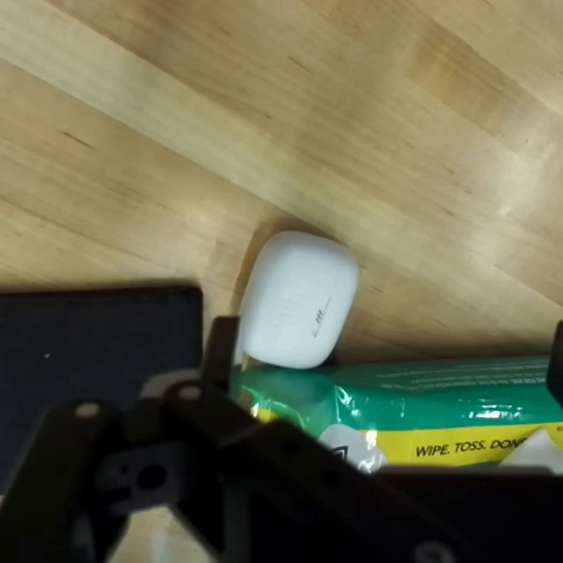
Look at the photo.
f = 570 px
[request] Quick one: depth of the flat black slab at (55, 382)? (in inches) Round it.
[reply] about 10 in
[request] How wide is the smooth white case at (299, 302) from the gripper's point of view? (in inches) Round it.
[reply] about 2 in
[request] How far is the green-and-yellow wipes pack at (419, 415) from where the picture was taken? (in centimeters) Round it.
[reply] about 26 cm
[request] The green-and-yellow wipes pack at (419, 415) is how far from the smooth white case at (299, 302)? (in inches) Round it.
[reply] about 3 in
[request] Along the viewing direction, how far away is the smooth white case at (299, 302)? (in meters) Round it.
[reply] about 0.25 m
